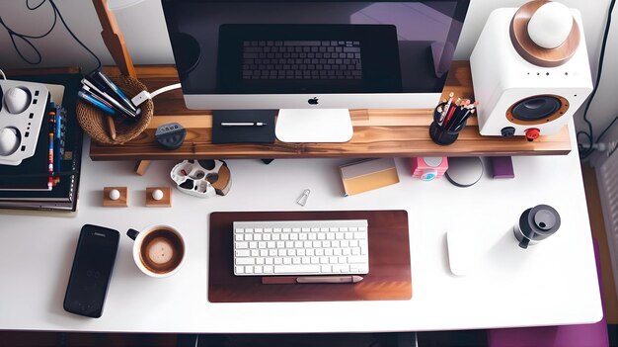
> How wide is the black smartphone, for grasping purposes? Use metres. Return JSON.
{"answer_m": 0.08}
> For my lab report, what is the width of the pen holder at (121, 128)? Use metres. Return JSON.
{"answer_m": 0.15}
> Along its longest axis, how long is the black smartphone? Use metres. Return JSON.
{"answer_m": 0.19}
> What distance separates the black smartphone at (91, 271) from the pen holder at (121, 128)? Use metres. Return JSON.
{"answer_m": 0.30}
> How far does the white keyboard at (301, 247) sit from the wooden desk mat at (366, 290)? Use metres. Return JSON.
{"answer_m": 0.16}
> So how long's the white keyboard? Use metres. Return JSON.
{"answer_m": 0.28}
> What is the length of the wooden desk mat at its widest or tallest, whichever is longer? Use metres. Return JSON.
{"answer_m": 0.41}
